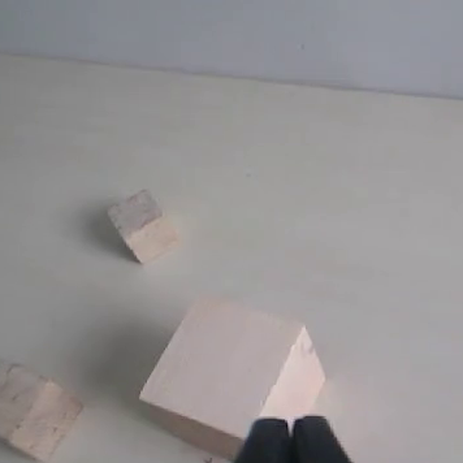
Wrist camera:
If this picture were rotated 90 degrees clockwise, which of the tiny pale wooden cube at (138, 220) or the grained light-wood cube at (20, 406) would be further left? The grained light-wood cube.
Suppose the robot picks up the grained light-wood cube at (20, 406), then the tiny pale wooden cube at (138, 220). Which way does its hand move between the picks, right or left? Right.
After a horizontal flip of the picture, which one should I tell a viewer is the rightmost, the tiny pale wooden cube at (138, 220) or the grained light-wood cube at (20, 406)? The grained light-wood cube.
